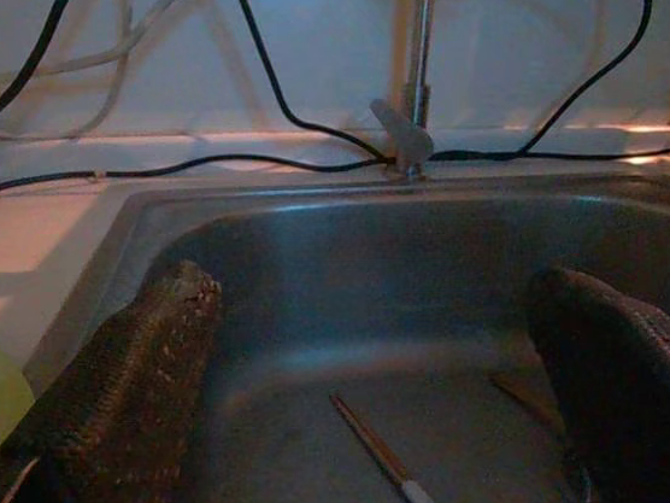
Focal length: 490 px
Operator: Find the distance between the surface at 306,25 and the camera. Tell me briefly.
Robot: Approximately 456 mm.
Operator: Find the distance between the surface at 419,147 and the camera. Tell me briefly.
Robot: Approximately 446 mm.
Operator: Find the distance between the surface at 395,416 and the camera. Tell me briefly.
Robot: Approximately 446 mm.
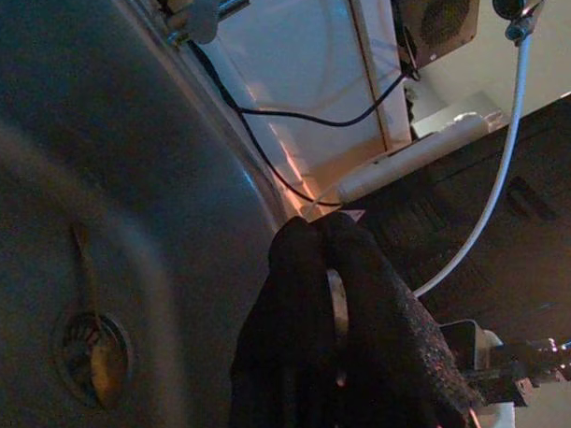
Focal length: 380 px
Operator: Find the distance between the surface at 123,149 and the camera. Tell me briefly.
Robot: Approximately 395 mm.
Operator: Find the distance between the surface at 32,67 and the camera. Tell me briefly.
Robot: Approximately 308 mm.
Operator: Find the distance between the surface at 301,209 and the camera. Tell me briefly.
Robot: Approximately 623 mm.
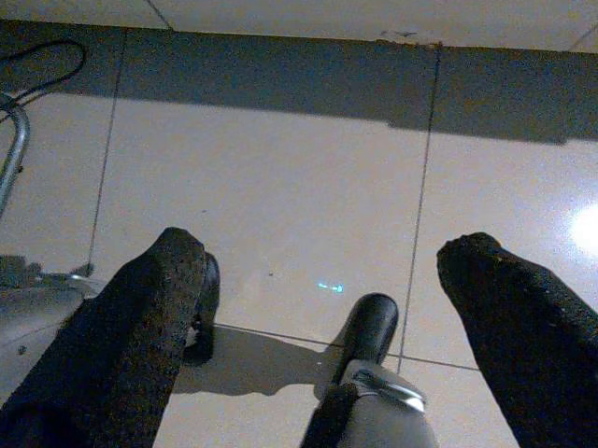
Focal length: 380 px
Operator: Find the distance between the surface at 13,200 and the camera. Tell me briefly.
Robot: Approximately 705 mm.
Operator: Find the distance between the surface at 263,203 and the camera. Tell me briefly.
Robot: Approximately 640 mm.
Operator: Find the distance between the surface at 244,310 and the camera. Tell me briefly.
Robot: Approximately 633 mm.
